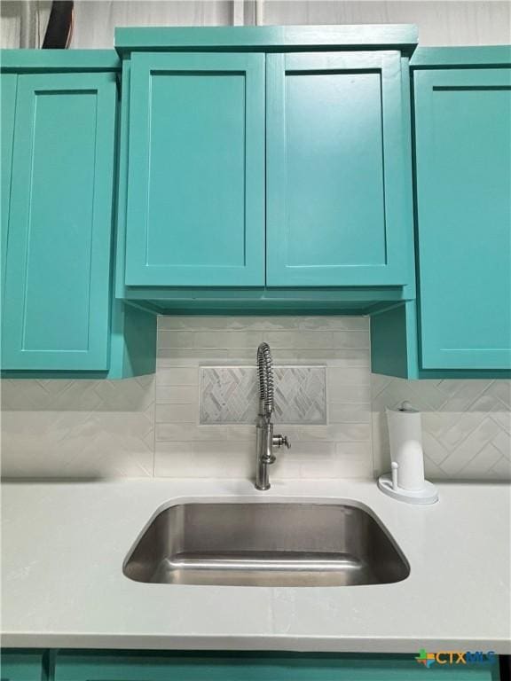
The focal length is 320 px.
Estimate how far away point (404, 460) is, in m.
1.017
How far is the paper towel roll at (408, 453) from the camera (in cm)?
101.9
